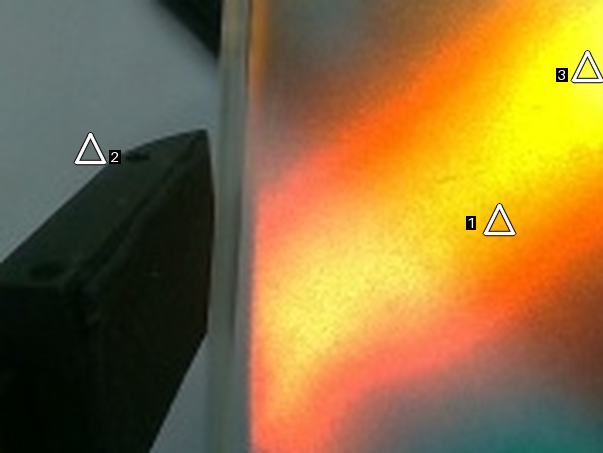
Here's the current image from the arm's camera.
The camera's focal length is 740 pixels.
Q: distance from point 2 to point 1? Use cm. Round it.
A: 10 centimetres
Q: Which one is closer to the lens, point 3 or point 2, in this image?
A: point 3
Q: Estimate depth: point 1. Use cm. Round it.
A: 8 centimetres
